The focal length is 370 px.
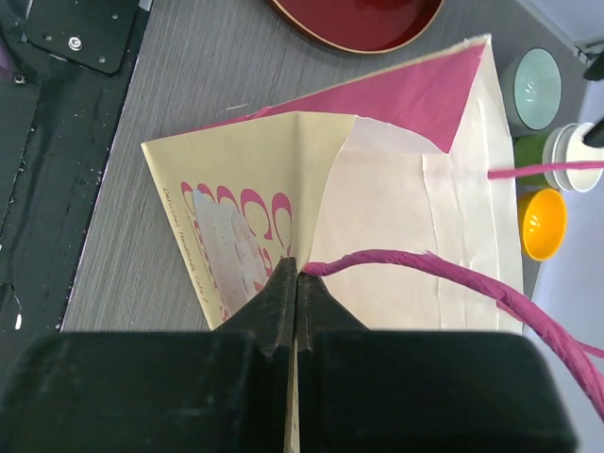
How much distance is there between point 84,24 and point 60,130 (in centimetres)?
9.3

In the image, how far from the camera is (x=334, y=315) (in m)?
0.089

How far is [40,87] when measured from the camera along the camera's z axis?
0.998 feet

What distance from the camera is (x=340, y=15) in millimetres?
416

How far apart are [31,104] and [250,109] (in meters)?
0.192

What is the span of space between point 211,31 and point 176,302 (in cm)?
27.5

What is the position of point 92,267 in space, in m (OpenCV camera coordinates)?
(-0.196, 0.038, 0.339)

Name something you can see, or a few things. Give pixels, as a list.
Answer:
- pink handle [453, 266]

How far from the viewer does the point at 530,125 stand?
1.677ft

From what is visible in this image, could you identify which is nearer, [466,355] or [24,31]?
[466,355]

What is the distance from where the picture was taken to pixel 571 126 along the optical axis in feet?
1.521

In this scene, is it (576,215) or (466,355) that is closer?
(466,355)

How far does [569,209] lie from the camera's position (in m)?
0.677

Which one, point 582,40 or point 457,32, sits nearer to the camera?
point 457,32

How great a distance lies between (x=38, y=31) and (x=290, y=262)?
1.033ft

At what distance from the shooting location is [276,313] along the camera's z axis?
0.292ft

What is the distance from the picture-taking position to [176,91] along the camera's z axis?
0.356 metres

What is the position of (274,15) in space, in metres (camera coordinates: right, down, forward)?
(-0.031, -0.224, 0.391)
